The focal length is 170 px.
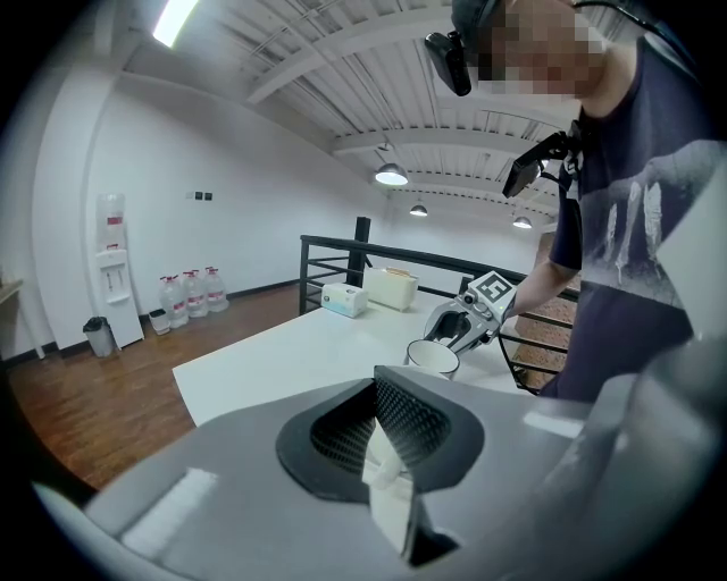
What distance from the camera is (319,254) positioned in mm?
2949

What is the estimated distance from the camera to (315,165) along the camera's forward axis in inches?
96.81

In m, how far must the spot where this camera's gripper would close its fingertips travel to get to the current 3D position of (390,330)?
0.39

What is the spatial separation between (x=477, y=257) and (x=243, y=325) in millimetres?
4764

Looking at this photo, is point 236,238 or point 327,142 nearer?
point 236,238

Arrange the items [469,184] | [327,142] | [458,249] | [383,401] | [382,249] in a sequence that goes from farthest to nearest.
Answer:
[458,249]
[469,184]
[327,142]
[382,249]
[383,401]

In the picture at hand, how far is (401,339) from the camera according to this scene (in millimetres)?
447

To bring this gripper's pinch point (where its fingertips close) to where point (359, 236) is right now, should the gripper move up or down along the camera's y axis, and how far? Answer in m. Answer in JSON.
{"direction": "up", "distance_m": 0.694}

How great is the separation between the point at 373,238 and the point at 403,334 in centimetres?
417.8

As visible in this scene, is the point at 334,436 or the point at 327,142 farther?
the point at 327,142

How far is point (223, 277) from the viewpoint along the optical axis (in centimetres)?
186.9

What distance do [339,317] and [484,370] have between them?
0.42 metres

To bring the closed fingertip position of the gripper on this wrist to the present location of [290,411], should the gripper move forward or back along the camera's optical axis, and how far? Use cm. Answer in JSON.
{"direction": "back", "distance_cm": 5.2}

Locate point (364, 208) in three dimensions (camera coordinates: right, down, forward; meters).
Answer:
(-0.057, -1.844, 3.785)

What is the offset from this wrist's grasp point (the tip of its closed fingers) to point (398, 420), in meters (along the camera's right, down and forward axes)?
(0.009, 0.019, -0.032)

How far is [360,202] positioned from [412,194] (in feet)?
5.21

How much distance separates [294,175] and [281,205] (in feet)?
1.78

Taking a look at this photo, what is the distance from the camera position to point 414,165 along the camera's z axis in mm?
3016

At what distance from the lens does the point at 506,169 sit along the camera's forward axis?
2.17 m

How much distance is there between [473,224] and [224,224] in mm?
4933

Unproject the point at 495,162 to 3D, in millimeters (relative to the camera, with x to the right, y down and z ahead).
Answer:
(2201, -2122, 2109)

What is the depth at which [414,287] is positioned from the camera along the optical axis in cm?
61.7

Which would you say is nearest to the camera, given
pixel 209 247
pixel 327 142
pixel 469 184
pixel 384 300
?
pixel 384 300

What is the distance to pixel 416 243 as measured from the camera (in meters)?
4.30

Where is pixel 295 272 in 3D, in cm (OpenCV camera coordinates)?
(-122.4, -24.6, 283.9)

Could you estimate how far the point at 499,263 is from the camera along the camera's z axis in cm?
359.5
